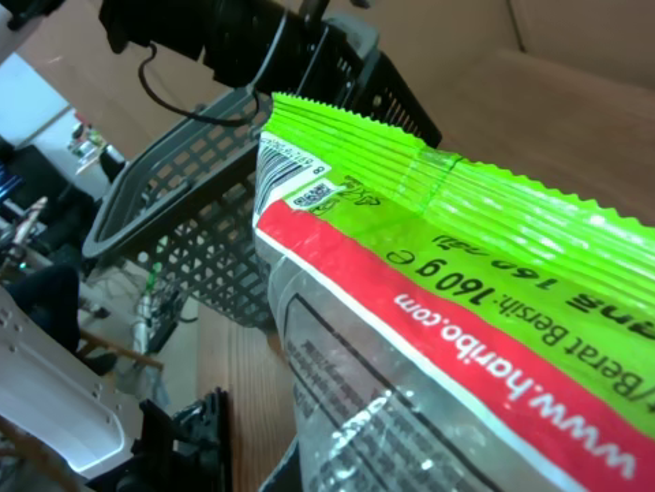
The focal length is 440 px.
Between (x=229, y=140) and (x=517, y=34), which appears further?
(x=517, y=34)

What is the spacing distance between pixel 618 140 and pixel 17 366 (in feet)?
2.278

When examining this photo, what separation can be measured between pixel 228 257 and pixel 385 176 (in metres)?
0.492

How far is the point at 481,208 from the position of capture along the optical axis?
8.4 cm

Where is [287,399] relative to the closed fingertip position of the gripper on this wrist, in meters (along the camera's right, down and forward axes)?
(-0.059, 0.167, 0.491)

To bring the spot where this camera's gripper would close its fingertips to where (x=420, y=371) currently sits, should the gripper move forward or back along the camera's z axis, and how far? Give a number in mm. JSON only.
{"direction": "back", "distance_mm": 31}

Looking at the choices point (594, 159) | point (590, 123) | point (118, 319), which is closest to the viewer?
point (594, 159)

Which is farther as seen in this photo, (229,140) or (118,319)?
(118,319)

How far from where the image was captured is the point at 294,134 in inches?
4.73

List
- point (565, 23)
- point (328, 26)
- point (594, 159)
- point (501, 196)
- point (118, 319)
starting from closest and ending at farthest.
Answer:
point (501, 196) < point (328, 26) < point (594, 159) < point (565, 23) < point (118, 319)

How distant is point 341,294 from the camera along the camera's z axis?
0.260ft

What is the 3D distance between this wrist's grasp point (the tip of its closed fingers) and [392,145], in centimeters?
5.9

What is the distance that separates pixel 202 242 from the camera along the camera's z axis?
55.1cm

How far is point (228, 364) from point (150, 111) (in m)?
0.462

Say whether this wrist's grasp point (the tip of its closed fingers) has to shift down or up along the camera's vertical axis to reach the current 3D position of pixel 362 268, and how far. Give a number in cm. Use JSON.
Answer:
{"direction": "up", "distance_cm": 3.0}

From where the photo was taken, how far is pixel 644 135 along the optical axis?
0.529 meters

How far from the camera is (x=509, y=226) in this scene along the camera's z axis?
80 mm

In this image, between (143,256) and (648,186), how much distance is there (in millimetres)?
602

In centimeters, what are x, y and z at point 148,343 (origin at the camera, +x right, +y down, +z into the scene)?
(-105.8, 57.9, 270.5)

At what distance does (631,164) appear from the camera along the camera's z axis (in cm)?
51.3

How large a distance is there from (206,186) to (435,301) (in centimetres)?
45.2

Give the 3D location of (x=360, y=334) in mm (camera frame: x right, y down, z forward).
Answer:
(6, 14, 73)

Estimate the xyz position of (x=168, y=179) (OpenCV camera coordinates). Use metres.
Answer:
(-0.263, -0.110, 0.757)

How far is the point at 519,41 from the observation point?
0.875 metres

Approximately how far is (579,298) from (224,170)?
1.488ft

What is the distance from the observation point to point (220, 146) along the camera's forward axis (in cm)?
76.4
